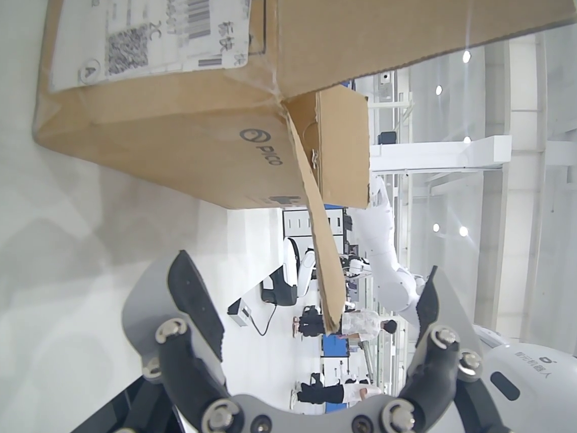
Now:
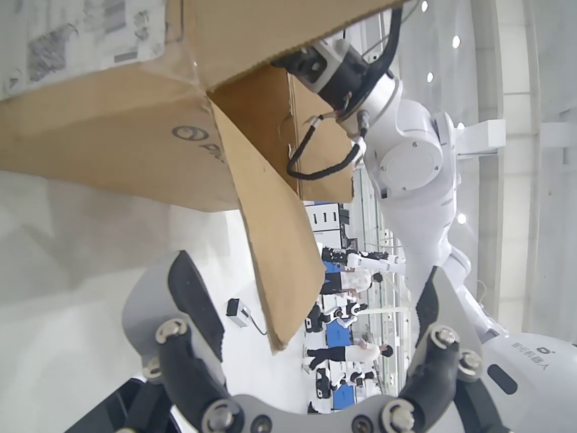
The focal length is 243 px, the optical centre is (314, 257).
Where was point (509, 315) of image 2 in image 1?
[507, 330]
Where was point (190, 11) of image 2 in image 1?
[273, 27]
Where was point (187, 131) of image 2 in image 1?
[253, 133]
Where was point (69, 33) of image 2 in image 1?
[151, 32]
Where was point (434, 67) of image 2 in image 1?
[443, 81]
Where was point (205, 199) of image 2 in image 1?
[234, 196]
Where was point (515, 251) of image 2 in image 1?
[515, 266]
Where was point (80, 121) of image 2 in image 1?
[161, 116]
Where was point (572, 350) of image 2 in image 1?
[573, 361]
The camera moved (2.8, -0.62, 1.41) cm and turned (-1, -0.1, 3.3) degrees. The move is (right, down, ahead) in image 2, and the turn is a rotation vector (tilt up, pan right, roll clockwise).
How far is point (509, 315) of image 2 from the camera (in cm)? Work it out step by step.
Match in image 1: (507, 330)
Lens distortion: too large to triangulate
Depth by eye ≈ 476.3 cm
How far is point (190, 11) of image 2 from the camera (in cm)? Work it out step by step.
Match in image 1: (273, 27)
Lens distortion: too large to triangulate
Depth by eye ≈ 9.8 cm
